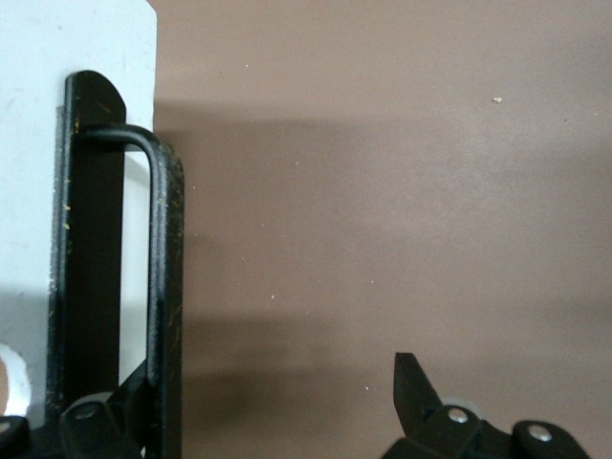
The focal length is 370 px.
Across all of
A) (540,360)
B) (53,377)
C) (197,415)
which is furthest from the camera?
(197,415)

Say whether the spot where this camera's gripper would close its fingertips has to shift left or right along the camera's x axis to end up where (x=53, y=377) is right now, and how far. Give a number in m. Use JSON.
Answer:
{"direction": "left", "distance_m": 0.076}

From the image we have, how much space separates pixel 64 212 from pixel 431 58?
0.260 m

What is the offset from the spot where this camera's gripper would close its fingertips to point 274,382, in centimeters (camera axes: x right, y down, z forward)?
(-1.5, 4.8, 11.0)

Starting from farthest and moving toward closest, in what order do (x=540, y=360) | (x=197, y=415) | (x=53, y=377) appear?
(x=197, y=415)
(x=540, y=360)
(x=53, y=377)

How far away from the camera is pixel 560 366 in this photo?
255mm

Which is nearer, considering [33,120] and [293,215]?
[33,120]

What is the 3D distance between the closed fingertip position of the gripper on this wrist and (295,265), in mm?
119

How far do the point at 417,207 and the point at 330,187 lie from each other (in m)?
0.066

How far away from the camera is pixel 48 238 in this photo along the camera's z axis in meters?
0.130

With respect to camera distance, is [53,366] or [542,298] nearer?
[53,366]

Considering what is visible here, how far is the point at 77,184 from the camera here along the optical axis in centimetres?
13.6

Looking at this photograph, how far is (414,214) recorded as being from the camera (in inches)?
10.71

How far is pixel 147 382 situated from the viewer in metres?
0.126

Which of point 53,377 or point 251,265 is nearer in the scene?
point 53,377

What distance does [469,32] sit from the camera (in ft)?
0.894

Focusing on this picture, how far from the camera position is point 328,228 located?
277 millimetres

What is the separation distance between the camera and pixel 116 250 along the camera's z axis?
15.1 cm

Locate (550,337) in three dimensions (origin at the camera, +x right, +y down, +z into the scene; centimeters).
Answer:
(16.9, 7.2, 25.7)

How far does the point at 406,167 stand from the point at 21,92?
22.6cm

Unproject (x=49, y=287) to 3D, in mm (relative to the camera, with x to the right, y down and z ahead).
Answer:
(-91, 19, 128)

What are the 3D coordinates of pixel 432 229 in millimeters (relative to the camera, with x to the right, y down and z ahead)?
(90, -3, 270)

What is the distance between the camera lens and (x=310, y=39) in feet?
0.933

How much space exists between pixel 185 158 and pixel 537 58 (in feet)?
0.891

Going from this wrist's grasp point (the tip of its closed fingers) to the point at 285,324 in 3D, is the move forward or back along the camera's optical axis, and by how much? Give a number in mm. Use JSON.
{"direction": "forward", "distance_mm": 111}

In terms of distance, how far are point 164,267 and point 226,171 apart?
0.170 metres

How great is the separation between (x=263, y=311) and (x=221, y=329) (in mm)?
35
